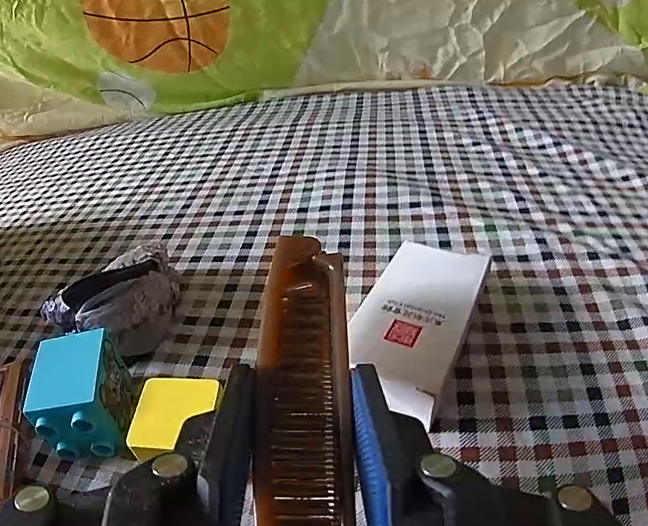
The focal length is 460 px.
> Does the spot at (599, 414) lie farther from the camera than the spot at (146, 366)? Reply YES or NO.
NO
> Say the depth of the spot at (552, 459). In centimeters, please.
Estimated at 13.3 centimeters.
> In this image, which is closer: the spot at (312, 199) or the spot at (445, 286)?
The spot at (445, 286) is nearer.
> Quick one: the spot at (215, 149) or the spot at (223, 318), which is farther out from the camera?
That would be the spot at (215, 149).
